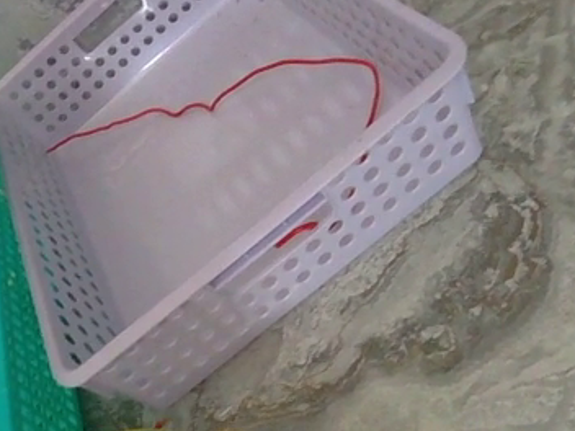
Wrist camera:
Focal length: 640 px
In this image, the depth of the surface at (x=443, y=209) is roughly 0.357m.
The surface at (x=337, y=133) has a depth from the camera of 0.421m.
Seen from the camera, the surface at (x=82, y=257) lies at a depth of 0.442m.
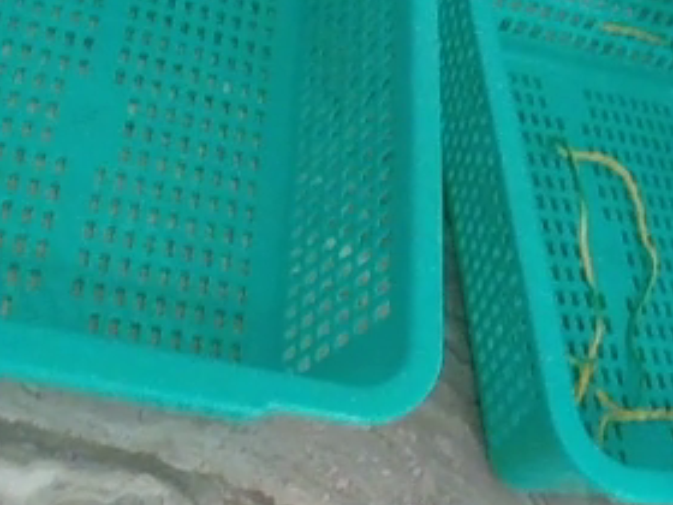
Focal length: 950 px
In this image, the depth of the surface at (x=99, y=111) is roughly 0.458m.
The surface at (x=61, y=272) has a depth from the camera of 0.407m.
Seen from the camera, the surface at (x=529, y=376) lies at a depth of 0.386m.
